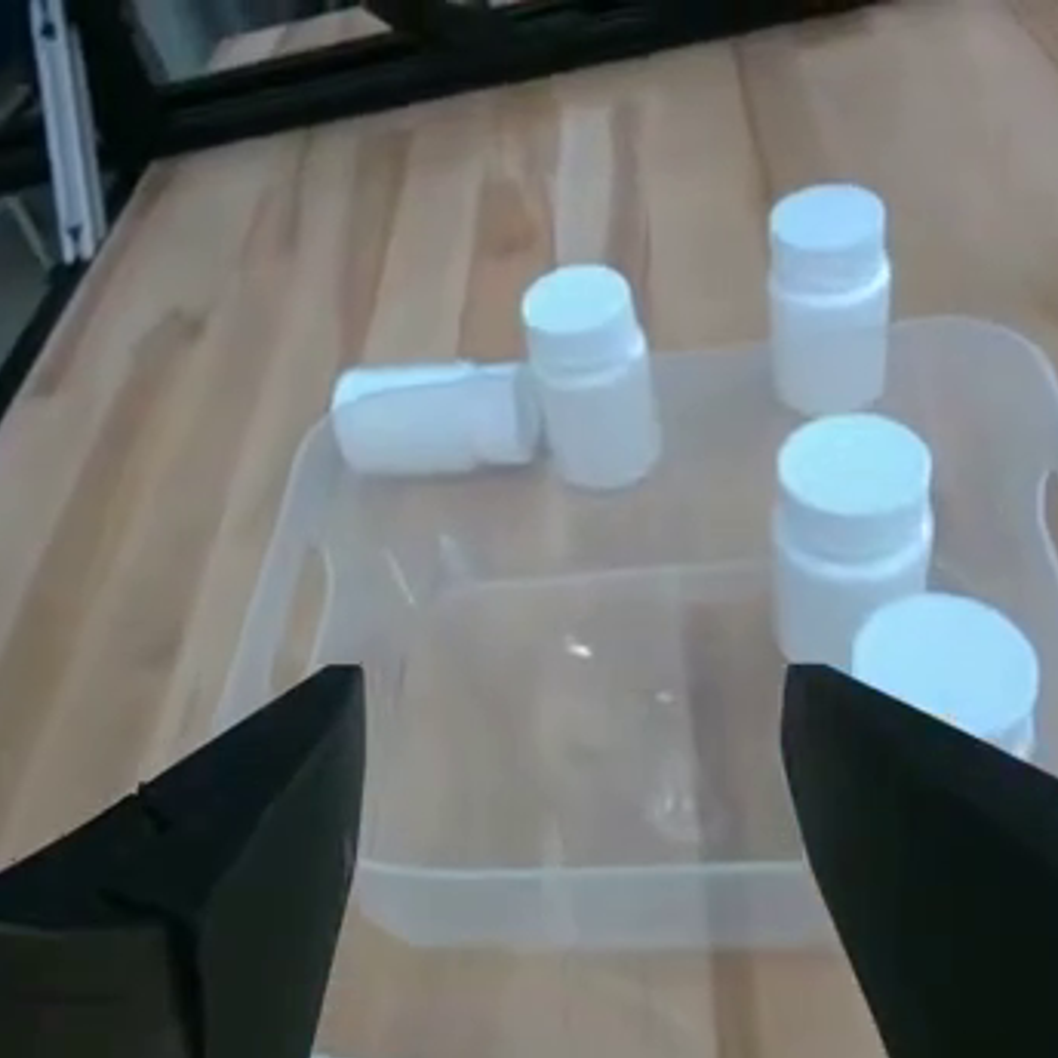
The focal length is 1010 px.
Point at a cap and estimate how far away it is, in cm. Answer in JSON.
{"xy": [825, 219], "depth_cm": 31.8}
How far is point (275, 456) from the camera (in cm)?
41.8
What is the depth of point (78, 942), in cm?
4.6
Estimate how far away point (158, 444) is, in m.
0.442
